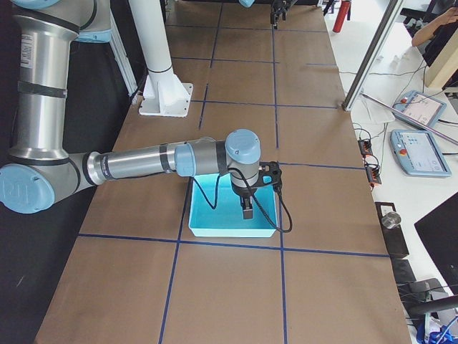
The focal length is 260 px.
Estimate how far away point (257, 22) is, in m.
1.974
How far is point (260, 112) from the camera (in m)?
1.440
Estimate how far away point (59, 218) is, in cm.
106.5
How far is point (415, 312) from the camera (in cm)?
96.2
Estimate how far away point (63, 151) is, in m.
0.620
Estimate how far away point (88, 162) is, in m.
0.709
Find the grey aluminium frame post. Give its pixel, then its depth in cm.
(391, 11), 102.9 cm
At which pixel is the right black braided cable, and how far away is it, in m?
(213, 206), 1.104 m
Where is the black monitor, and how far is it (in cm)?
(438, 229), 90.6 cm
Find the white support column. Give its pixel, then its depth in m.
(164, 94), 1.371 m
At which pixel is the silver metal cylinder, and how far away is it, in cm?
(392, 219), 109.0 cm
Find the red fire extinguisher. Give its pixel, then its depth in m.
(343, 11), 1.955 m
